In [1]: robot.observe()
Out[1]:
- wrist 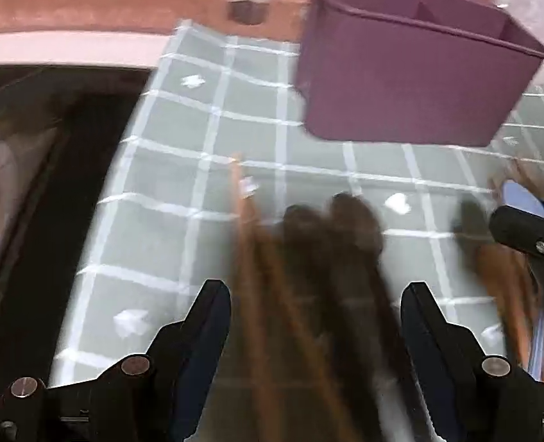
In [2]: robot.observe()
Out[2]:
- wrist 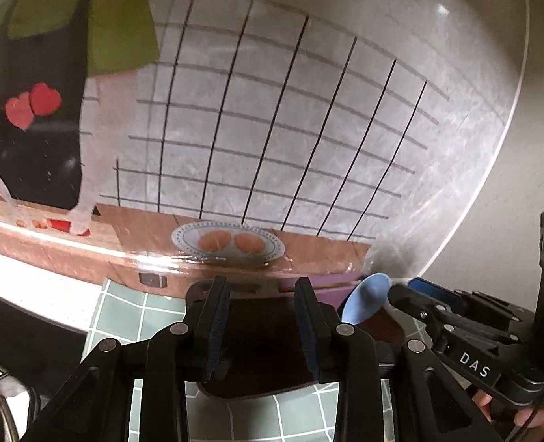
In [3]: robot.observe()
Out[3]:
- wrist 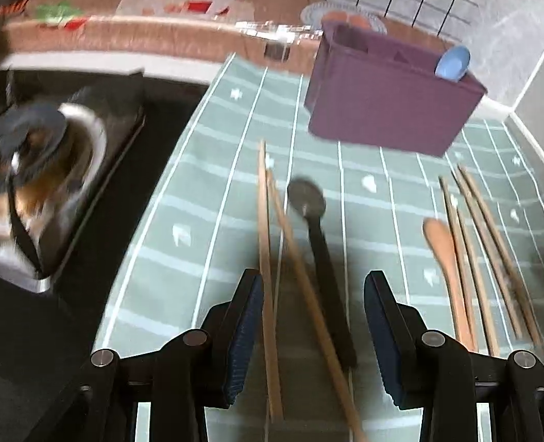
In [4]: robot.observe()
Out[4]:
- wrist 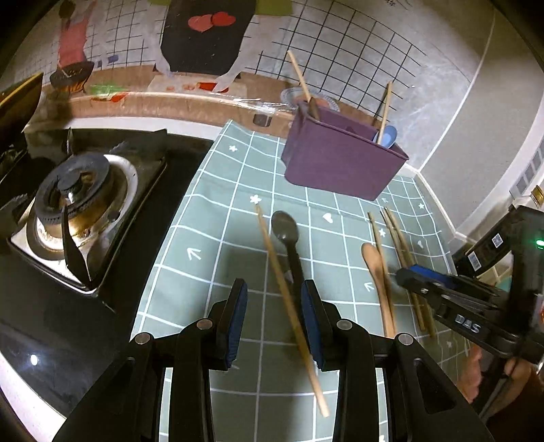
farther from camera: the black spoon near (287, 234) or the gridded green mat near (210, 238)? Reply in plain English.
The more distant is the black spoon.
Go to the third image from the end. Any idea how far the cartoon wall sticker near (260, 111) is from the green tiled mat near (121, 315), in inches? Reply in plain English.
About 9.7 inches apart.
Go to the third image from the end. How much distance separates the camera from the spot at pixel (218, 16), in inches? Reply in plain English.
Roughly 4.7 inches.
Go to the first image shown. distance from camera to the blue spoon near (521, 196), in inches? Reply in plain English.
About 7.1 inches.
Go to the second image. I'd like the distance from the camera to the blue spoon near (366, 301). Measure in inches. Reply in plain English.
Estimated at 8.6 inches.
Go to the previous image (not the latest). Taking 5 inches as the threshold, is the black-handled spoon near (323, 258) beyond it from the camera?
yep
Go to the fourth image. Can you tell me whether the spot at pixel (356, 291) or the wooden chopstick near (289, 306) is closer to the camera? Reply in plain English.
The wooden chopstick near (289, 306) is closest.
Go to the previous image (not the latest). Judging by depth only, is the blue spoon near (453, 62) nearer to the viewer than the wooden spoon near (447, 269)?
nope
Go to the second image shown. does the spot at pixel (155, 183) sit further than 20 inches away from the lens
nope
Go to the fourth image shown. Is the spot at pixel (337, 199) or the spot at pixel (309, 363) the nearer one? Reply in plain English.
the spot at pixel (309, 363)
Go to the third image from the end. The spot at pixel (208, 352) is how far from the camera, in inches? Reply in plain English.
It's 2.8 inches away.
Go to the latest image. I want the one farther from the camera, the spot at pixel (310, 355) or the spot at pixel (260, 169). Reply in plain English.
The spot at pixel (260, 169), I'd say.
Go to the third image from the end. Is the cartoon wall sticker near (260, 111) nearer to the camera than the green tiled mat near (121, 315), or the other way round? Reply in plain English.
That would be the cartoon wall sticker.
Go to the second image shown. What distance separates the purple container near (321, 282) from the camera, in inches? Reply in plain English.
The purple container near (321, 282) sits about 8.7 inches away.
